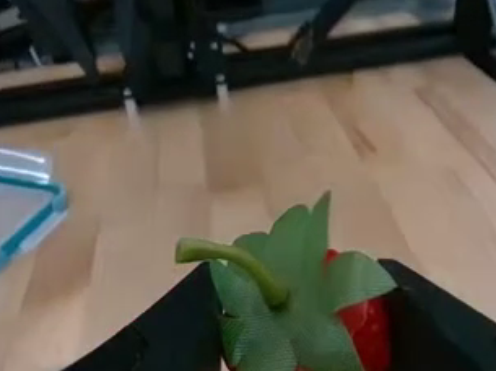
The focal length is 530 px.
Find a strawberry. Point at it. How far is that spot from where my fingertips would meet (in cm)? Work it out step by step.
Where the fingertips would meet: at (302, 286), depth ≈ 11.0 cm
Strawberry: at (316, 336), depth ≈ 8.4 cm
Ahead = object depth - fingertip depth = 8.4 - 11.0 = -2.6 cm
Right of the fingertips ≈ 0.0 cm
Down from the fingertips ≈ 0.3 cm
Total distance = √(ahead² + right² + down²) = √((-2.6)² + 0.0² + 0.3²) = 2.6 cm
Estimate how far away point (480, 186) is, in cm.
43.4
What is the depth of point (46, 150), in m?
0.559
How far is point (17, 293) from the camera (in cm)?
38.5
